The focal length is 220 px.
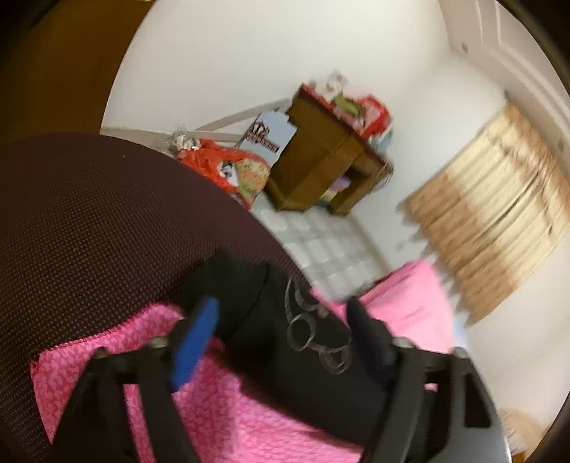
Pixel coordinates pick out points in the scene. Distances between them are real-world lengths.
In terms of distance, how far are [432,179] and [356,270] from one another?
3.925 ft

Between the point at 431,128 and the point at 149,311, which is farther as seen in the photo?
the point at 431,128

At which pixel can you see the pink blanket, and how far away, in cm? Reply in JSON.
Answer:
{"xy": [228, 410], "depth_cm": 9.8}

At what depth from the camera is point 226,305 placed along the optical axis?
14.0 cm

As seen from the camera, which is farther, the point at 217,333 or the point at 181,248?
the point at 181,248

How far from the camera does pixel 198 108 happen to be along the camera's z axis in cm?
106.9

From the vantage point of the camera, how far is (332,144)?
119.8 centimetres

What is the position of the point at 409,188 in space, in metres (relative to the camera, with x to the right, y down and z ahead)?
(1.313, -0.551, 1.832)

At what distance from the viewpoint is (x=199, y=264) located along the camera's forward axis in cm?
16.0

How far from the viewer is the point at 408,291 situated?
53.4 centimetres

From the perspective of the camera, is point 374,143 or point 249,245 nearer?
point 249,245

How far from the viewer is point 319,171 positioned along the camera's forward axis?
133.1cm

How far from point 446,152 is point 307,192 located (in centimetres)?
154.3

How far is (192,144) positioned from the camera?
1130 millimetres

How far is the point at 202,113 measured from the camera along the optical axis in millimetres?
1111

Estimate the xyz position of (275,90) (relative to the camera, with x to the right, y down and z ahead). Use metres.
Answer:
(-0.010, -1.027, 1.209)

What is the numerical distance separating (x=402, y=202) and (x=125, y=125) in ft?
7.723

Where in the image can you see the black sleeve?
(285,341)

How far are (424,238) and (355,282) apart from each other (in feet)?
3.000
